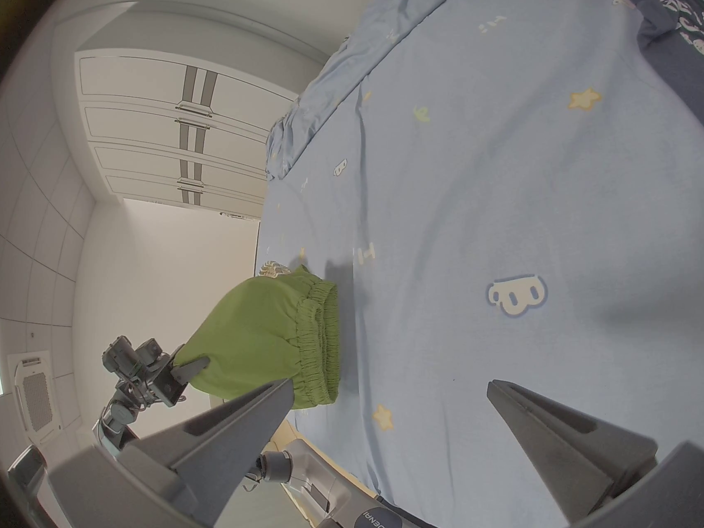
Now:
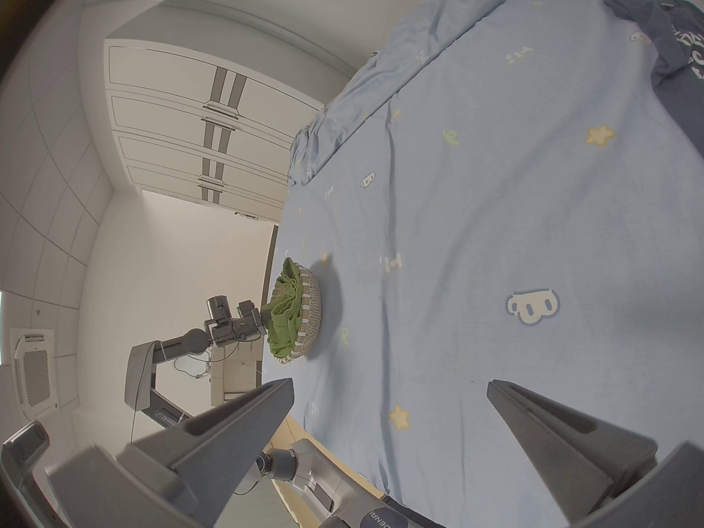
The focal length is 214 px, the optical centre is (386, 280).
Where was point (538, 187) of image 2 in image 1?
[517, 160]
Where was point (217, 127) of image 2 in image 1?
[191, 127]
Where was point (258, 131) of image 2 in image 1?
[233, 128]
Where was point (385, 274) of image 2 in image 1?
[360, 267]
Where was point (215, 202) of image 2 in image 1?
[197, 204]
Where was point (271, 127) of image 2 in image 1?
[245, 122]
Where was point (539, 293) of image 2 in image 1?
[523, 279]
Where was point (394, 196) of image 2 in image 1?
[365, 182]
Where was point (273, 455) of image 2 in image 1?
[268, 457]
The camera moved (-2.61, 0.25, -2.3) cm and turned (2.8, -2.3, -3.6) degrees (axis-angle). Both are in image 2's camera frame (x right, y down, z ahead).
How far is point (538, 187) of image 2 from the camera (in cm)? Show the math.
In image 1: (517, 160)
Lens distortion: too large to triangulate
Depth by eye ≈ 19.3 cm
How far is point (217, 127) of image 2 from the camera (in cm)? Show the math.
In image 1: (191, 127)
Lens distortion: too large to triangulate
Depth by eye ≈ 96.1 cm
